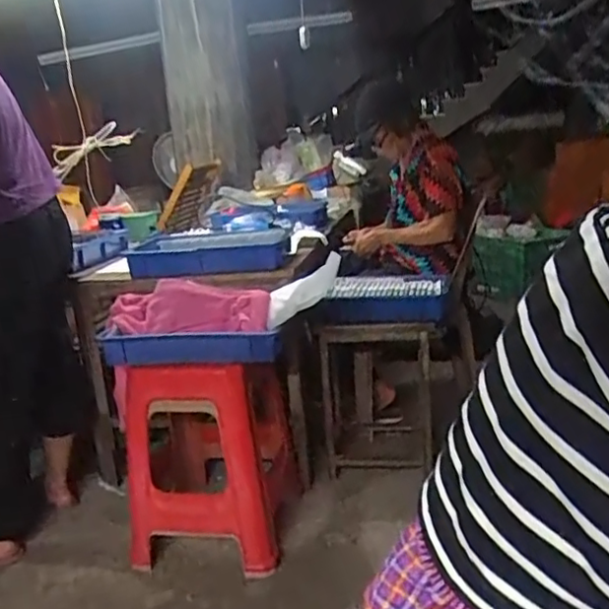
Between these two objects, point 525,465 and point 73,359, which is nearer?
point 525,465

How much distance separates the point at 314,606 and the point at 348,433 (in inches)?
25.61

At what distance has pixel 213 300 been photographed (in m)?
1.410

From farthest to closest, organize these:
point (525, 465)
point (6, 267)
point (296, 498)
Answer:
point (296, 498) > point (6, 267) > point (525, 465)

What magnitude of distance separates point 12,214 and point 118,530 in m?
0.818

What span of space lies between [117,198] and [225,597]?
59.68 inches

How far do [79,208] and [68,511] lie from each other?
1.094 metres

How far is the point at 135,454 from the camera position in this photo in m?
1.495

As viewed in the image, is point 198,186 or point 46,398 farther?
point 198,186

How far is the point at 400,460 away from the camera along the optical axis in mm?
1796

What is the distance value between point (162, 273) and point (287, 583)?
0.762 m

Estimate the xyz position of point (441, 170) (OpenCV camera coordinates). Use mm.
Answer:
(418, -406, 1907)

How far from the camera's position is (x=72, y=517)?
1.656 meters

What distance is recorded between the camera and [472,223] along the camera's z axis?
1.879 meters

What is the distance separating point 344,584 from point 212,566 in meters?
0.307

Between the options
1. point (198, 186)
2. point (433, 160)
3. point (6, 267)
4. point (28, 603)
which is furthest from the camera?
point (198, 186)

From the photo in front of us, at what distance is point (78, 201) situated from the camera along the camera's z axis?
2.363m

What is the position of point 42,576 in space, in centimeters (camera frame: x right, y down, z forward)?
(-60.0, 62.5, 143.8)

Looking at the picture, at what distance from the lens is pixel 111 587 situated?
142.6 cm

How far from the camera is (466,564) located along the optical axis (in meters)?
0.273

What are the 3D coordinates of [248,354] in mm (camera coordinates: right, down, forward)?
(-122, 109, 1372)

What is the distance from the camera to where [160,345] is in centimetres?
136.3

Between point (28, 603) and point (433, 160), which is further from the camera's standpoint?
point (433, 160)
